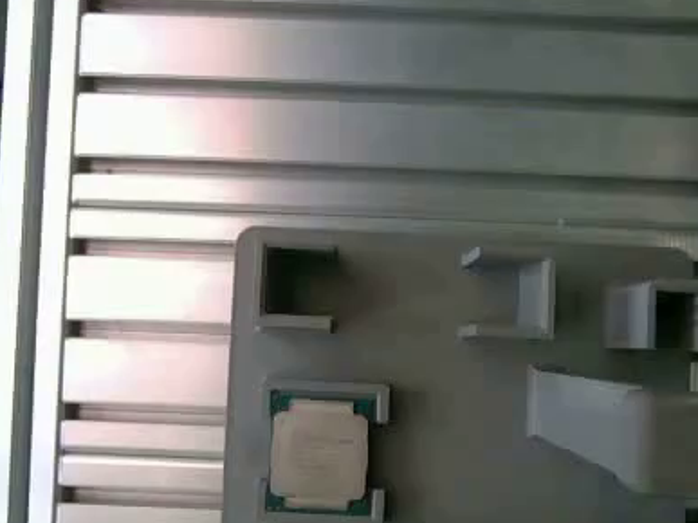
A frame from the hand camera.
The tray at column 484, row 467 has a depth from the camera of 0.330 meters.
The direct distance between the tray at column 484, row 467 and the surface at column 69, row 172 works out to 0.244 meters.
In camera coordinates, the cpu at column 316, row 451 has a depth of 0.315 meters.
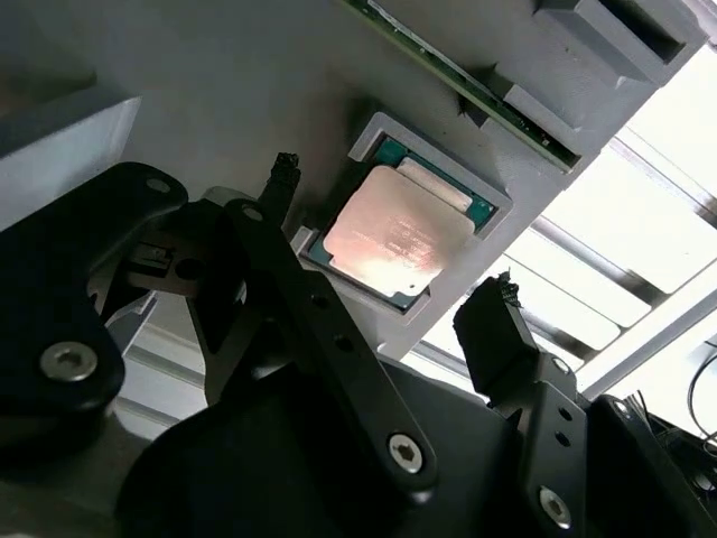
The cpu at column 397, row 229 has a depth from the camera of 0.155 meters.
The direct distance between the surface at column 258, row 169 and the cpu at column 397, row 229 works out to 0.054 meters.
In camera coordinates, the surface at column 622, row 124 has a depth of 0.147 meters.
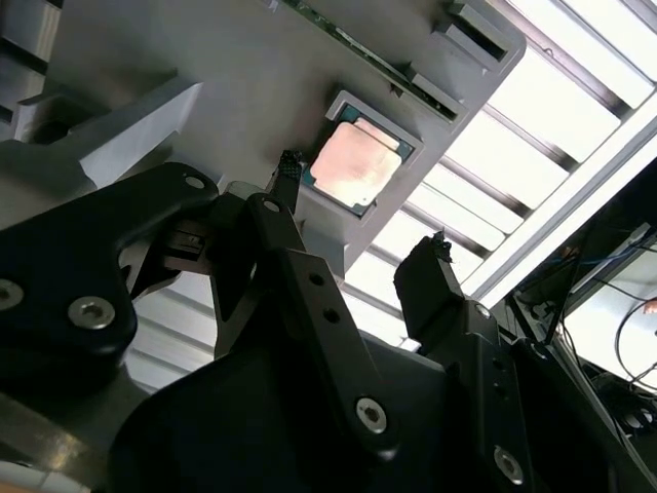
The surface at column 575, row 308 has a depth from the camera of 1.237 meters.
The direct distance between the surface at column 575, row 308 and the cpu at column 362, row 163 works out to 1.269 meters.
In camera coordinates, the cpu at column 362, row 163 has a depth of 0.235 meters.
